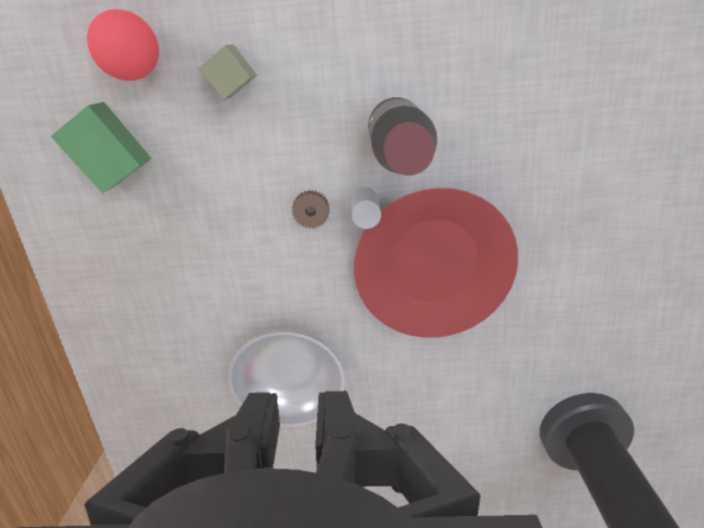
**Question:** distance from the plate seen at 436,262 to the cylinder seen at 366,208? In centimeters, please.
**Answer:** 9.5 centimeters or so.

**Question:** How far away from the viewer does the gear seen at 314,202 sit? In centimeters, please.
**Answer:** It's 39.7 centimeters away.

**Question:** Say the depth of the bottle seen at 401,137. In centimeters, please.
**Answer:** I'd say 28.7 centimeters.

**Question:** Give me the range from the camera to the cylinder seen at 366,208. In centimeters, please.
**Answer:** Depth: 36.9 centimeters.

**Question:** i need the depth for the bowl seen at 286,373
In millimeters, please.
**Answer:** About 475 millimeters from the camera.

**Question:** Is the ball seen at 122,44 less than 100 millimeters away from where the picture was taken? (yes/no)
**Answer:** No.

